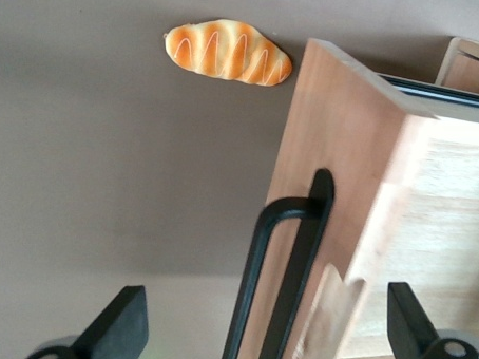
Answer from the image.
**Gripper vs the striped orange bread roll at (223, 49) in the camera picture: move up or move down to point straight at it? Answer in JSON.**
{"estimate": "up"}

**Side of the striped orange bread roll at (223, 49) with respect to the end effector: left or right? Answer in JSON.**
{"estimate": "left"}

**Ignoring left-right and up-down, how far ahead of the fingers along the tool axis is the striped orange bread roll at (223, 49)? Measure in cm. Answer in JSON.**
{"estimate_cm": 26.6}

